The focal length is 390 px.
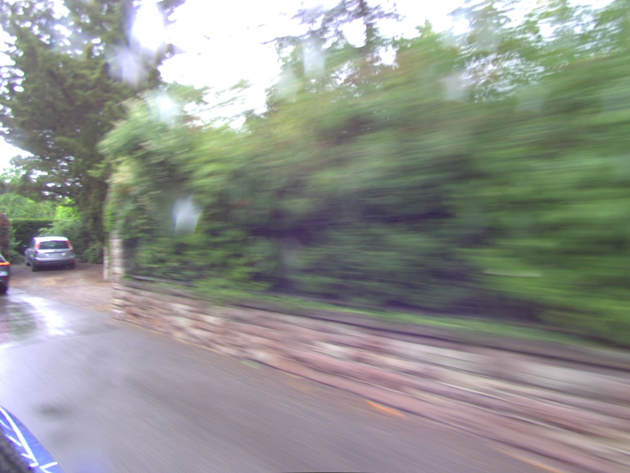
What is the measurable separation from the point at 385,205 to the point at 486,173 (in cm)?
87

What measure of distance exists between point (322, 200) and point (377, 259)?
1179mm

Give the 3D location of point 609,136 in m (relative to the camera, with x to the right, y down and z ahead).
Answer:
(1.95, -0.64, 2.53)

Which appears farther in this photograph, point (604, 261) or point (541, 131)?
point (541, 131)

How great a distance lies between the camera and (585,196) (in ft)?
7.68

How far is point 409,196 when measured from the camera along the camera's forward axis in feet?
10.4

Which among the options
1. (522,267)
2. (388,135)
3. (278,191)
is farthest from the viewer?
(278,191)

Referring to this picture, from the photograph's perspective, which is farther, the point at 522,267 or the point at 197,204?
the point at 197,204

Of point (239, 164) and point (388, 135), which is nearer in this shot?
point (388, 135)

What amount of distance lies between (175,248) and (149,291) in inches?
33.0

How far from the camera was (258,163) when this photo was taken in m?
4.72

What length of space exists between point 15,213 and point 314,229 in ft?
132

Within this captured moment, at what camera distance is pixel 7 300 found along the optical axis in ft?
38.0

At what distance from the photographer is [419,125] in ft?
9.69

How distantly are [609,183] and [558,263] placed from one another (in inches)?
22.1

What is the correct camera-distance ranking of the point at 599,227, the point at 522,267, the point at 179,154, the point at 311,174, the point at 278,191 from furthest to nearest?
the point at 179,154, the point at 278,191, the point at 311,174, the point at 522,267, the point at 599,227

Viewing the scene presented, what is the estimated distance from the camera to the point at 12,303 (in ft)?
34.8

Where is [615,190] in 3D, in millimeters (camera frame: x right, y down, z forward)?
(1756, -258, 2231)

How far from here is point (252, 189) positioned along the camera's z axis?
4301 mm

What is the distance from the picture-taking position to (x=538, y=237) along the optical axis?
2.48 meters

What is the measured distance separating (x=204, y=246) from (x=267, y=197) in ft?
6.08

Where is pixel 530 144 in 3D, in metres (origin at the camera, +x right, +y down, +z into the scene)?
(1.43, -0.59, 2.55)

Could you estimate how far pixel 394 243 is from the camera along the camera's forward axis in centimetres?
331
